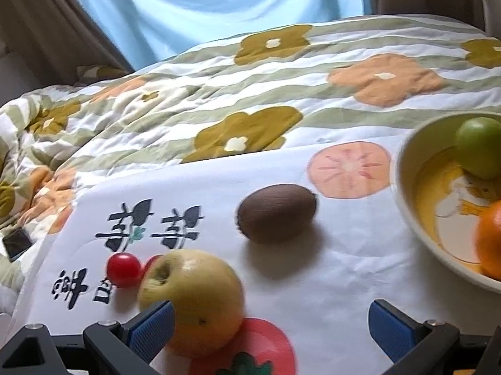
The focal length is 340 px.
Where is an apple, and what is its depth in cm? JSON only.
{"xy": [203, 288], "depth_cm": 19.9}
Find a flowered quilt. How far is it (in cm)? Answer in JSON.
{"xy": [373, 76], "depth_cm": 76.7}
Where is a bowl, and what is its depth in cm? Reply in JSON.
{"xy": [439, 200], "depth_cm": 25.5}
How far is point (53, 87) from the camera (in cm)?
124.0
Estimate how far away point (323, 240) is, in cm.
26.6
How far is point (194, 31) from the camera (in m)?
1.386
